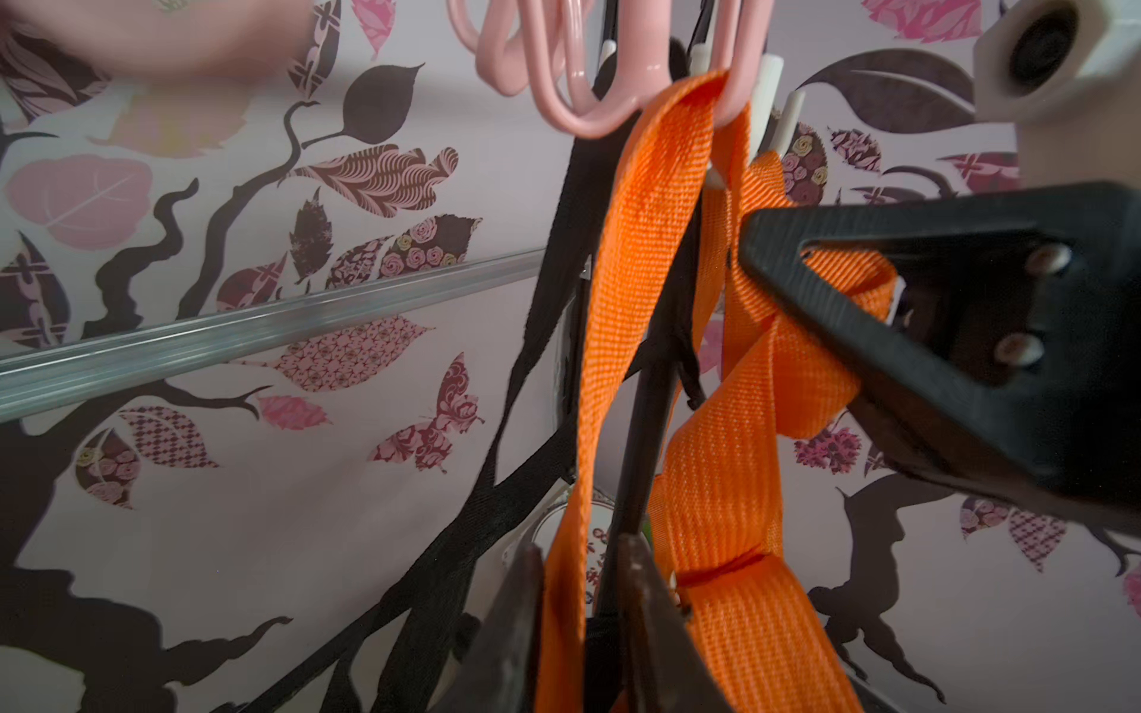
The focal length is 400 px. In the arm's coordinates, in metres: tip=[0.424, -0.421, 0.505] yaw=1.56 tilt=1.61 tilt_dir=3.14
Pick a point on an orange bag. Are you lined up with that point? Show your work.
Orange bag: at (770, 360)
Where the gripper would land if it went straight down: (574, 567)
Error right in the image ≈ 0.053 m
Error up in the image ≈ 0.036 m
Image right, in the arm's axes = (cos(yaw), sin(yaw)) = (cos(1.56), sin(1.56)) = (0.011, 1.000)
Image up, in the arm's axes = (-sin(yaw), cos(yaw)) = (-1.000, 0.011)
Move = error right × image right + error up × image up = 0.053 × (0.011, 1.000) + 0.036 × (-1.000, 0.011) = (-0.035, 0.053) m
Target = tip + move = (0.424, -0.421) + (-0.035, 0.053) = (0.389, -0.368) m
Distance to move = √((-0.035)² + 0.053²) = 0.064 m
Lined up (within 0.02 m)? 0.064 ≥ 0.02, so no
